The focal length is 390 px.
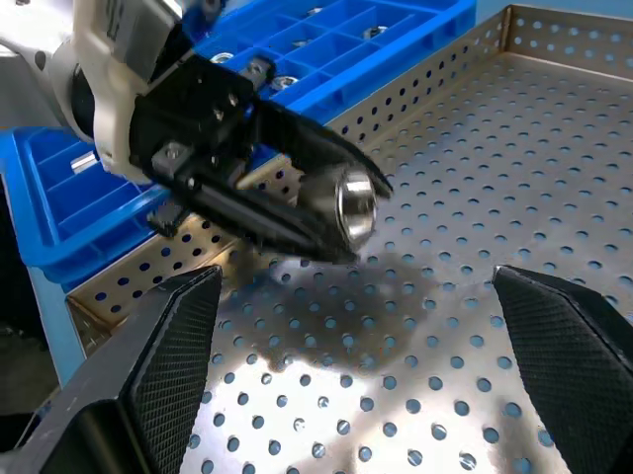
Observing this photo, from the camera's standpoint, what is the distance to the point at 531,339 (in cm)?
8.7

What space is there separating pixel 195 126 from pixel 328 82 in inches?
5.79

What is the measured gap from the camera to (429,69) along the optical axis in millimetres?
307

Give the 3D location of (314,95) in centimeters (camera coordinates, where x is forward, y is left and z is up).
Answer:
(26.4, -0.1, 9.7)

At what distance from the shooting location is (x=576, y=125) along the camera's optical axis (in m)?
0.272

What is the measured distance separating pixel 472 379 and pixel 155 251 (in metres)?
0.186

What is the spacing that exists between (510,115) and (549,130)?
0.032 metres

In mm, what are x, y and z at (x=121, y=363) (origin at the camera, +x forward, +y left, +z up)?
(61, 30, -20)

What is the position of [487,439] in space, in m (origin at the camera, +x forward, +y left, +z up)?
(0.163, -0.073, -0.084)

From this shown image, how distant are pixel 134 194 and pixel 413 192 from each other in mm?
198

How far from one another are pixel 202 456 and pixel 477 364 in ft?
0.448

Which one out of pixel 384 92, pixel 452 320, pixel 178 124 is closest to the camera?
pixel 178 124

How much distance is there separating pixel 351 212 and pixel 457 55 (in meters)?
0.233

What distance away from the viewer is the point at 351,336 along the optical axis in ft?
0.677

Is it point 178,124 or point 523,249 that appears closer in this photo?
point 178,124

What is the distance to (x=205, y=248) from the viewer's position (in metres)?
0.257

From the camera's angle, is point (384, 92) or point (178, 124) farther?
point (384, 92)

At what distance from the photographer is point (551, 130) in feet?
0.905

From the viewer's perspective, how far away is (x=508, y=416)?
0.167m

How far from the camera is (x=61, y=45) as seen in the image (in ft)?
0.505

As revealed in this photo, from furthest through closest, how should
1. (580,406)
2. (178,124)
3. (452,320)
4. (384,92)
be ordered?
(384,92) > (452,320) > (178,124) > (580,406)

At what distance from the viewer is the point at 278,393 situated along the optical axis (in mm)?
195

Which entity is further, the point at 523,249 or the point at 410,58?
the point at 410,58
